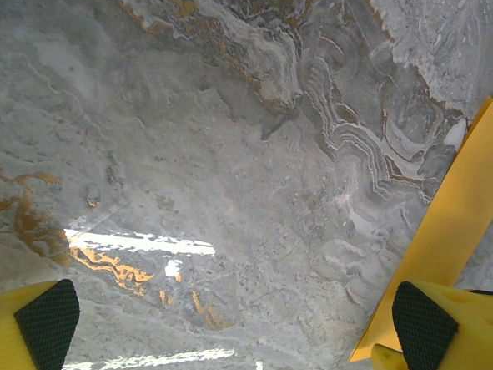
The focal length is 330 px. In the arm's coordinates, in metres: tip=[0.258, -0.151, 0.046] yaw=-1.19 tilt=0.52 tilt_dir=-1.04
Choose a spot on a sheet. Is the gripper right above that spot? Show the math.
Sheet: pixel (451, 225)
Going straight down, the gripper lands at: (187, 239)
Offset right in the picture ~ 0.192 m
Offset up in the picture ~ -0.048 m, after correcting for the viewing angle (in raw pixels, the point is above the landing spot)
Picture right, in the arm's axes = (cos(yaw), sin(yaw)) = (cos(-1.19), sin(-1.19)) = (0.372, -0.928)
Picture up, in the arm's axes = (-sin(yaw), cos(yaw)) = (0.928, 0.372)
Move = offset right * picture right + offset up * picture up = 0.192 * (0.372, -0.928) + (-0.048) * (0.928, 0.372) = (0.027, -0.196) m
New position = tip + move = (0.258, -0.151) + (0.027, -0.196) = (0.285, -0.347) m
Length of the move = sqrt(0.027**2 + (-0.196)**2) = 0.198 m
Lined up (within 0.02 m)? 0.198 >= 0.02, so no
